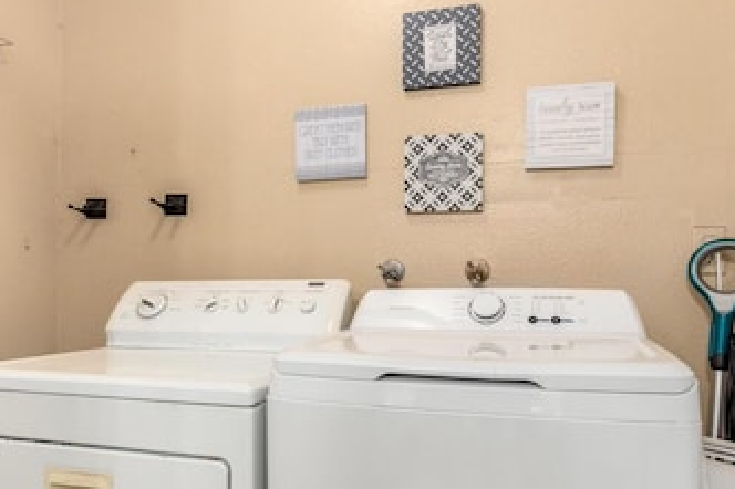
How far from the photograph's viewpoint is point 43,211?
2098mm

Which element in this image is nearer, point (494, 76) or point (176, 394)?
point (176, 394)

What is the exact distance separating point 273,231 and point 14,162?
899 millimetres

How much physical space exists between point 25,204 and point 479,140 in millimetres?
1498

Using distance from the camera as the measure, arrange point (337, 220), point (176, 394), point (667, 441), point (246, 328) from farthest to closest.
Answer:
1. point (337, 220)
2. point (246, 328)
3. point (176, 394)
4. point (667, 441)

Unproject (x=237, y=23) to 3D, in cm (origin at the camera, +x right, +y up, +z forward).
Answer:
(-44, 73, 206)

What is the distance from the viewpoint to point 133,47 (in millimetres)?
2153

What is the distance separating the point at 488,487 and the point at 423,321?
684 millimetres

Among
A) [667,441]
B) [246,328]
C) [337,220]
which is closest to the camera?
[667,441]

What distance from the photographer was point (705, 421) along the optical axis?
171 cm

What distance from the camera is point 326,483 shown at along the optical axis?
0.97 m

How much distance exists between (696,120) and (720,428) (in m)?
0.78

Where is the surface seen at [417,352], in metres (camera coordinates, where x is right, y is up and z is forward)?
(0.08, -0.18, 1.04)

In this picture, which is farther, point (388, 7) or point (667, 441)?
point (388, 7)

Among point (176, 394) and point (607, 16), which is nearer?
point (176, 394)

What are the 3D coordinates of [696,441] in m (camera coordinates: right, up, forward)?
(0.45, -0.27, 0.90)

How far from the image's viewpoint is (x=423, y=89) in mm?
1889

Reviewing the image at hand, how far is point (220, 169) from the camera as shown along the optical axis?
6.71ft

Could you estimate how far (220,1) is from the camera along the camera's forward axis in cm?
208

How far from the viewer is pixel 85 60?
2.20 metres

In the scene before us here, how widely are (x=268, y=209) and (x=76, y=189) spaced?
2.52ft

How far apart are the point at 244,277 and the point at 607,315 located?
1065 millimetres

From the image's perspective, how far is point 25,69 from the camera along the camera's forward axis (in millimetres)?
2032
